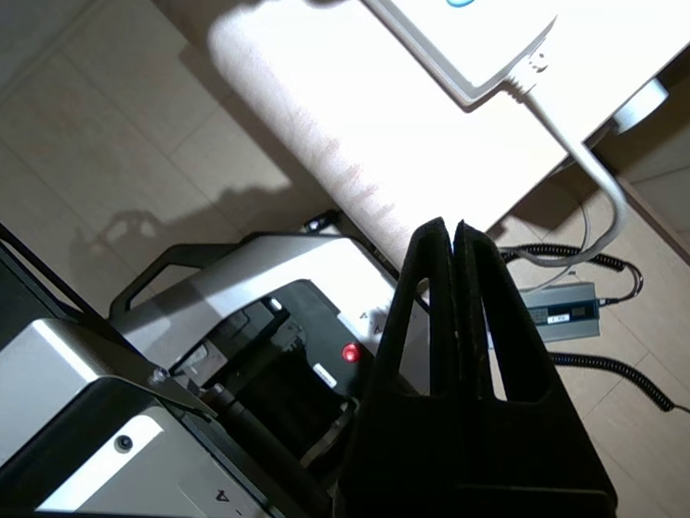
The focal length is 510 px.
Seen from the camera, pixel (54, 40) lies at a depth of 107.9 centimetres.
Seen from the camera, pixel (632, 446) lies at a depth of 89.3 centimetres.
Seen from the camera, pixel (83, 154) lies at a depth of 108.5 centimetres.
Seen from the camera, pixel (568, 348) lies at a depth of 90.9 centimetres.
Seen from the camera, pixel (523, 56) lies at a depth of 21.4 centimetres.
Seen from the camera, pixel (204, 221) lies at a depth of 104.6 centimetres.
